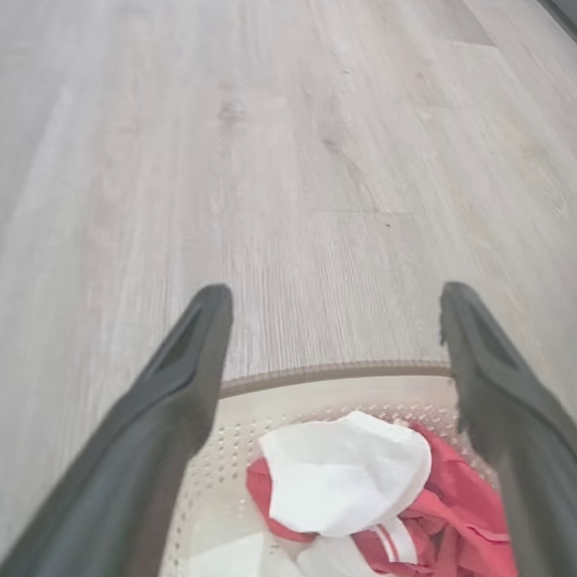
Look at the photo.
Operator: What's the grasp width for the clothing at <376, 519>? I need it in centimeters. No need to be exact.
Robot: 9
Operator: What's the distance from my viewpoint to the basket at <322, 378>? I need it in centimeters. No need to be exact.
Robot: 41
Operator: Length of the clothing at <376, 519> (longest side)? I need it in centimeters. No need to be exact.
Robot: 13
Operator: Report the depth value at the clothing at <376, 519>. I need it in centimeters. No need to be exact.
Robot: 40
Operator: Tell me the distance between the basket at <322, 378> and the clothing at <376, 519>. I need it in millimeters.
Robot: 117
